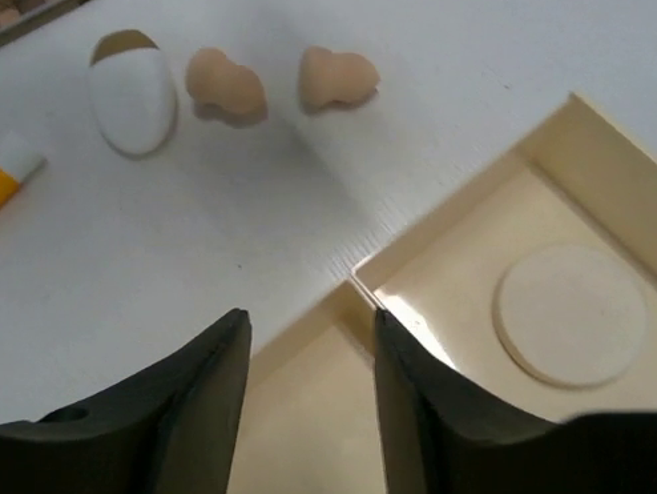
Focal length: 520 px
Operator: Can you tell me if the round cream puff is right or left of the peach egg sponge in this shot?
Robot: right
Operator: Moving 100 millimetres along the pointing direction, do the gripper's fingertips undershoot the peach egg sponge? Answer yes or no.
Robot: yes
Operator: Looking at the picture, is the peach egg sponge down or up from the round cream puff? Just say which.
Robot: up
